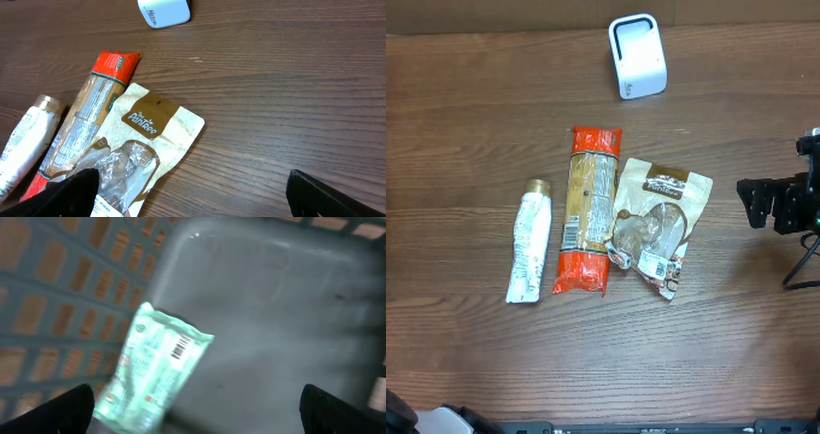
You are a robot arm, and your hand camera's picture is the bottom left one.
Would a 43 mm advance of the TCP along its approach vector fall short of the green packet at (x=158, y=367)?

Yes

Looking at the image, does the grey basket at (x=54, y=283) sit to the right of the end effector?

No

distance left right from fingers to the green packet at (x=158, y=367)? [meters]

0.036 m left

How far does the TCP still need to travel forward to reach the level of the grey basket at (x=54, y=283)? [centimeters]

6.6 cm

